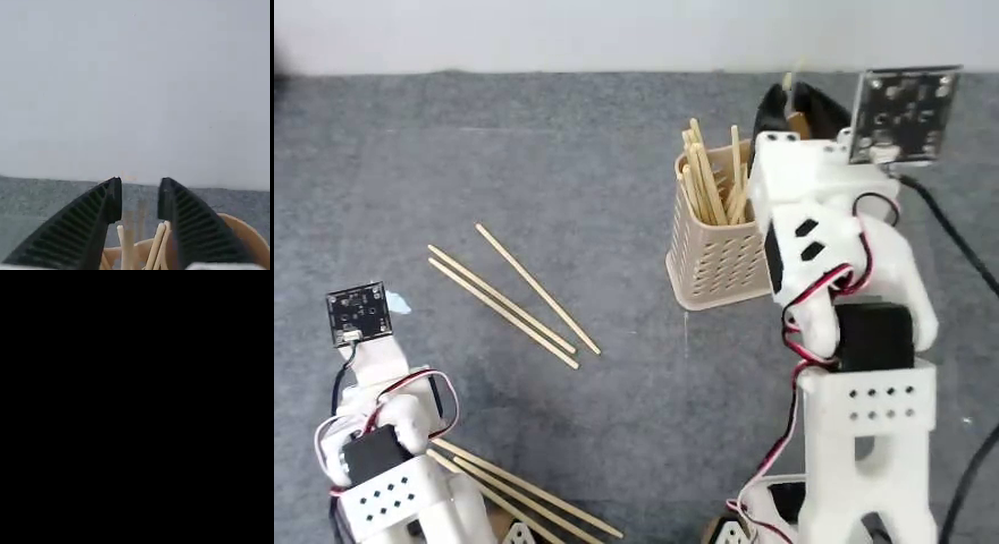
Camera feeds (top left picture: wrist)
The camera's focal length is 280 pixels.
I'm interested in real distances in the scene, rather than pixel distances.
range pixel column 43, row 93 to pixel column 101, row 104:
3.6 inches
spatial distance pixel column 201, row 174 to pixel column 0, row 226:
13.2 inches
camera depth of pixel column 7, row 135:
19.4 inches
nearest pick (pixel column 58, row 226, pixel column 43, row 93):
pixel column 58, row 226
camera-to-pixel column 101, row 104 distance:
17.4 inches
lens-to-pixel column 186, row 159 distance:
18.8 inches
